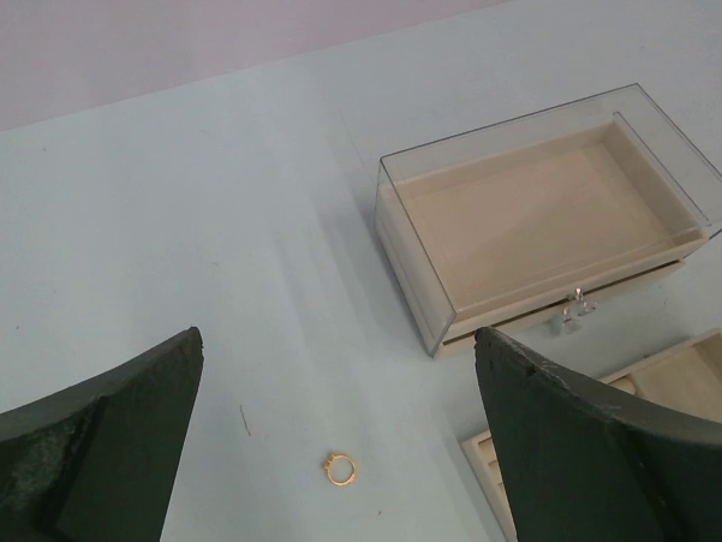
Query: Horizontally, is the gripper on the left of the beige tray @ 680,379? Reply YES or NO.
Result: YES
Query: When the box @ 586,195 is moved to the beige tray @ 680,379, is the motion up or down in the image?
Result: down
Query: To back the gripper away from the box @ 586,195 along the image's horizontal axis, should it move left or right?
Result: left
